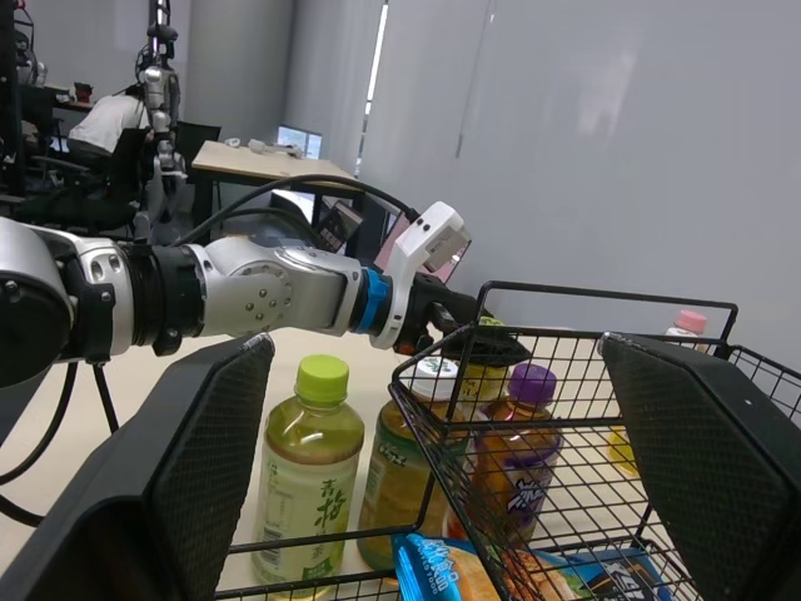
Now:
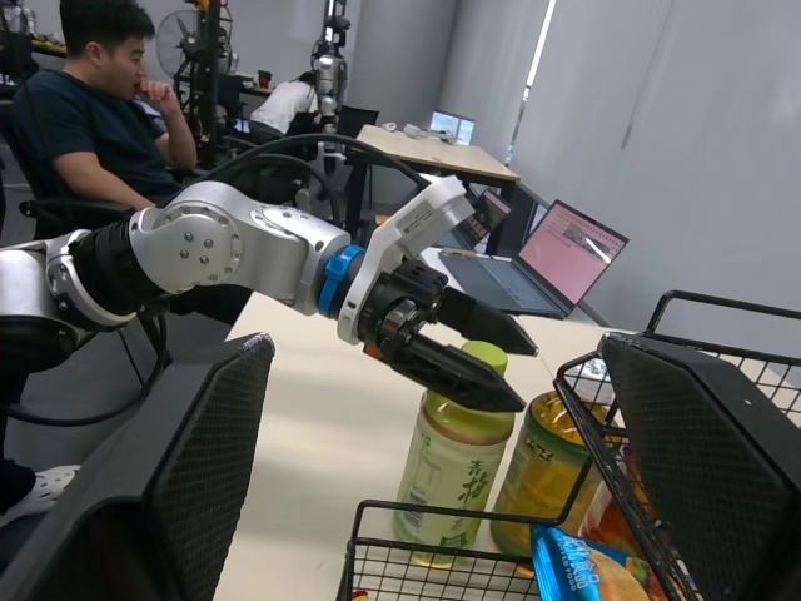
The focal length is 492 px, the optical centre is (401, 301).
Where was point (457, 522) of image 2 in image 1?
[317, 549]
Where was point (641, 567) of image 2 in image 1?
[494, 554]
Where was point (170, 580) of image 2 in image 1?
on the gripper
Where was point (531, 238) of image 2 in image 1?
[383, 246]
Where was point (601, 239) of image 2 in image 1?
hidden
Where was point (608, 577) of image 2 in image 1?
[467, 572]
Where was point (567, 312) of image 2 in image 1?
hidden
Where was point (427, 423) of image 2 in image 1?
[272, 450]
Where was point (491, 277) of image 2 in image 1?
hidden
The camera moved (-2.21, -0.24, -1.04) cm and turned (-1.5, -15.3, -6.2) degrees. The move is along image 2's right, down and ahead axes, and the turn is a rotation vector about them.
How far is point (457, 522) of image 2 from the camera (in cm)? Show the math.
In image 1: (317, 549)
Lens distortion: small
Corrected for the turn = (317, 549) rotated by (1.5, 15.3, 6.2) degrees = (424, 526)
Shift in x = 424 − 457 = -33 px
Pixels from centre = 424 − 401 = 23 px
Depth = (focal length × move right − pixels from centre × move ahead) / shift = (492 × (-2.21) − 23 × (-1.04)) / (-33) = (-1087.32 − (-23.92)) / (-33) = -1063.4 / (-33) = 32.2 cm
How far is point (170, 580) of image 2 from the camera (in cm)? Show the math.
In image 1: it moves with the camera, so can't triangulate
Estimated depth ≈ 6.2 cm
